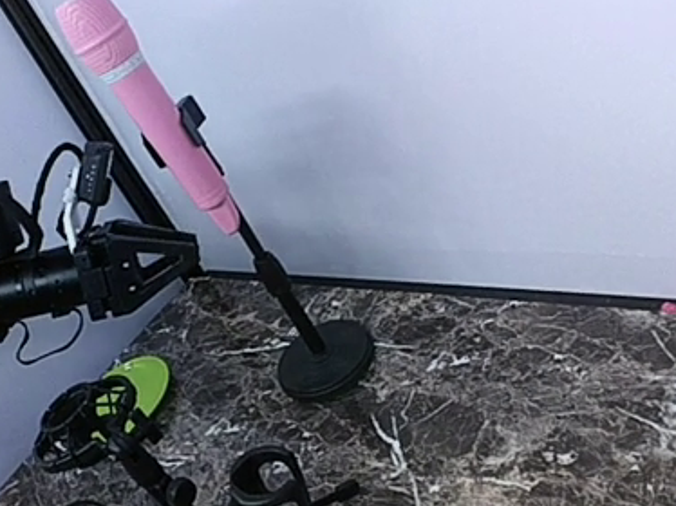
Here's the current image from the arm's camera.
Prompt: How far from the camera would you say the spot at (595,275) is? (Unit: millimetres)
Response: 579 mm

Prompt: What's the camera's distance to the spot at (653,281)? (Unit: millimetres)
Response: 542 mm

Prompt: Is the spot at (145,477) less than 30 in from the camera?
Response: yes

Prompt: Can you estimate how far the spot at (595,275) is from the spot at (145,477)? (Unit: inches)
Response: 17.7 in

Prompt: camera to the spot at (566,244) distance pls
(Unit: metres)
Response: 0.577 m

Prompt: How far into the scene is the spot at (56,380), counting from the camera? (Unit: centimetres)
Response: 83.5 cm

